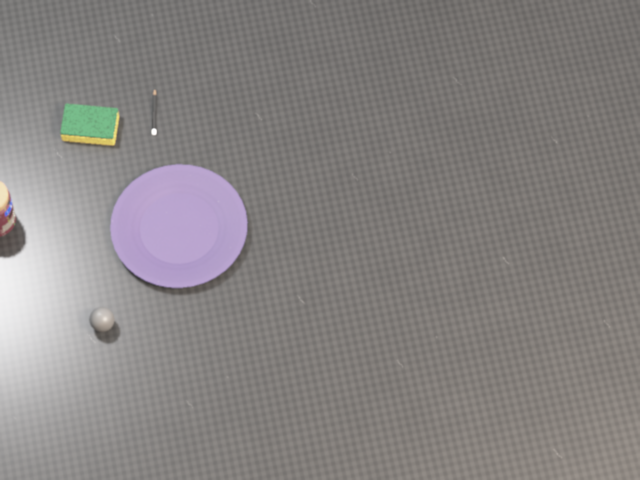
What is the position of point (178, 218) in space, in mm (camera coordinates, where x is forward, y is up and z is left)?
(4039, 38, 248)

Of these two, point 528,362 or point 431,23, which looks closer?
point 528,362

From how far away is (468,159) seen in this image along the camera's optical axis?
409.7 cm

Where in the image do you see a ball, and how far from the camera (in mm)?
(101, 319), 3915 mm

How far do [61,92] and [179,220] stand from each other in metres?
0.338

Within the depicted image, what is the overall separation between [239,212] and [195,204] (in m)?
0.081

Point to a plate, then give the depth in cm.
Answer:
(178,226), 403.3 cm

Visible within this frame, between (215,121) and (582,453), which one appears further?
(215,121)

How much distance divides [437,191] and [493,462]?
513 millimetres

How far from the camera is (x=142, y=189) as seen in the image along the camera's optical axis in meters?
4.054

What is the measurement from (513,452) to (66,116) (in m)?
0.994

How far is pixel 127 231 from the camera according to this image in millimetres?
4020

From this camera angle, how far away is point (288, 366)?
392.4 centimetres

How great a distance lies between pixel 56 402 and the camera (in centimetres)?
389.4

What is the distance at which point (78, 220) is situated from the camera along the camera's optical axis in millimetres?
4041

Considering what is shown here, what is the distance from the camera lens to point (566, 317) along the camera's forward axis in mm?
3966

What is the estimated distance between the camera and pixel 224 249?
4.006 m

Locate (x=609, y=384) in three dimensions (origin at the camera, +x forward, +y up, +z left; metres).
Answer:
(3.913, -0.245, -0.491)
